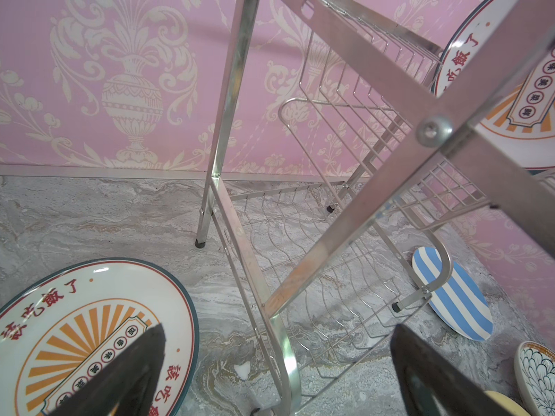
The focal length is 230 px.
Estimate how much forward motion is left before the fingertips come level with the dish rack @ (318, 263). (in centimetres) Roughly is fine. 6 cm.
Looking at the image, how far left or right of the fingertips is the dish rack, in centimetres? Roughly is fine. 3 cm right.
